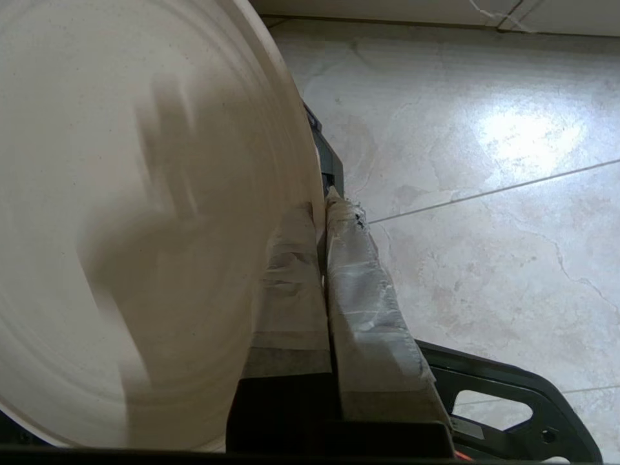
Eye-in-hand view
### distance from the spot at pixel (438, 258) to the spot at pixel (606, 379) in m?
Around 0.303 meters

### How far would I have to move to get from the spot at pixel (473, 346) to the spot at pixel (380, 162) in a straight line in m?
Around 0.324 meters

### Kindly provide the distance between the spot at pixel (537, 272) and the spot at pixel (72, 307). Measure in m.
Around 0.623 meters

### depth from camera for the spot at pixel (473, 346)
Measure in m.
Around 0.668 meters

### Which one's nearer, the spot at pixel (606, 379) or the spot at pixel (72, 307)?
The spot at pixel (72, 307)

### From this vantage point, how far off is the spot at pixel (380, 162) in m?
Around 0.635 meters

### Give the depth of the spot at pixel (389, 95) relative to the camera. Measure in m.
Around 0.612 meters

